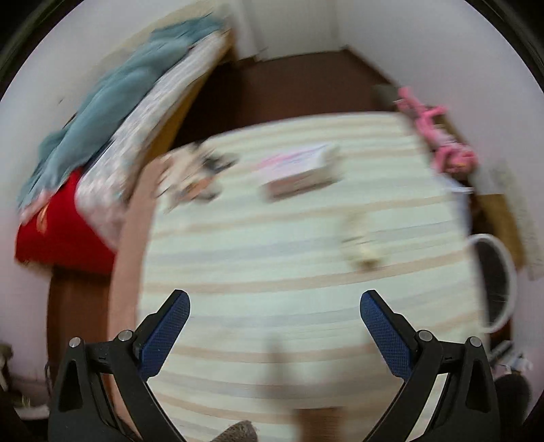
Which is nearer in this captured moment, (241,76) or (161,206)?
(161,206)

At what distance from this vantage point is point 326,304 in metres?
0.212

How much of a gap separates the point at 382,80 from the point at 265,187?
1.619 m

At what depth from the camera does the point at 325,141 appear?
0.315 meters

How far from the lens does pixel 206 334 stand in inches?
8.69

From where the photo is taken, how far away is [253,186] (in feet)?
0.988

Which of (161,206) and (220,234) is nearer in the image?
(220,234)

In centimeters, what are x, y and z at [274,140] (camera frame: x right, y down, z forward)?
(0.2, -15.8, 33.9)

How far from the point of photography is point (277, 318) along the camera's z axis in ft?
0.707

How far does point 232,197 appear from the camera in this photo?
30.1 cm

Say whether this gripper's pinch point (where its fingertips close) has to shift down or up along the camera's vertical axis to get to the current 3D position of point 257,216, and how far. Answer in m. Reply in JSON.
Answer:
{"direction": "up", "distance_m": 0.055}

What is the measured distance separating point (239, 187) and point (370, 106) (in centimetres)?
117.5

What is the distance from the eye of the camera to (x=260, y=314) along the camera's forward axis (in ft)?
0.725

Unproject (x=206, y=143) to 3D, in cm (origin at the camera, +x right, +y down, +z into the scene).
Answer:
(-13.5, -17.6, 37.8)

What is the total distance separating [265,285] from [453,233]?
261 millimetres

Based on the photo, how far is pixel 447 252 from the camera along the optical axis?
198 mm

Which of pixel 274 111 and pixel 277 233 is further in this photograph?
pixel 274 111

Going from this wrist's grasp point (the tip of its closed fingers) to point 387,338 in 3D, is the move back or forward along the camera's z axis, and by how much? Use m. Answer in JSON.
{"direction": "back", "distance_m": 0.060}

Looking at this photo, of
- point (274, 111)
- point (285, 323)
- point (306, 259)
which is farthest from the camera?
point (274, 111)

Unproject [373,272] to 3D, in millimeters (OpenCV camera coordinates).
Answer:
(114, 47, 215)

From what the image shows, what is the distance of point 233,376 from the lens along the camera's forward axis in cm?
19.3

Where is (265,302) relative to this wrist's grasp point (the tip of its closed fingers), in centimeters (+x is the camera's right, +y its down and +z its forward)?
(-0.9, 4.5, 9.6)

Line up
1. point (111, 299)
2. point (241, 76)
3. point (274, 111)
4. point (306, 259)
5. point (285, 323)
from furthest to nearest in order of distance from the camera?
point (241, 76) → point (274, 111) → point (111, 299) → point (306, 259) → point (285, 323)

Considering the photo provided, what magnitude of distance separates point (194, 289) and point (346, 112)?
118.8 cm

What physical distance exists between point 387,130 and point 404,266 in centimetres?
24.9

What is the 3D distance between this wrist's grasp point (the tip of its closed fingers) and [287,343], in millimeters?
112

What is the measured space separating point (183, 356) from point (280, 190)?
0.830ft
